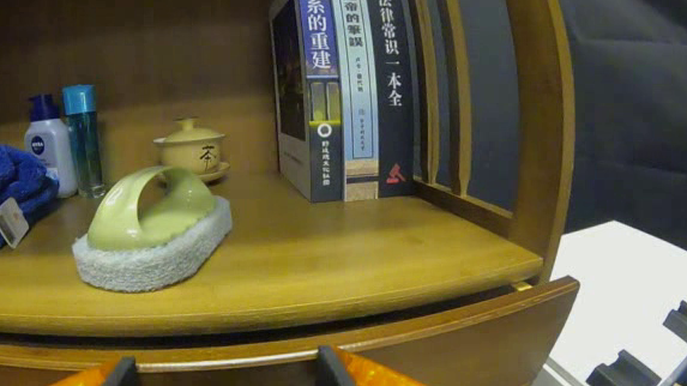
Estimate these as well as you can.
Which object, the teal bottle located at (84, 137) or point (103, 305), has more distance to the camera? Format: JSON
Answer:
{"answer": "teal bottle located at (84, 137)"}
Which of the countertop located at (307, 261) and the green-handled scrub brush located at (154, 228) is the camera farther from? Format: JSON
Answer:
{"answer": "countertop"}
Please report how much more distance separates the camera from the small lidded pot located at (192, 146) than from point (241, 234). Measure in centimetres. Format: JSON
Answer:
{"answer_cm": 12.6}
Quick one: depth of point (154, 109)? Measure in centimetres. Format: JSON
Answer:
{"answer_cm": 46.4}
Estimate how far from the lens point (306, 182) is. Measure in centimetres. Format: JSON
Answer:
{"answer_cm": 37.4}
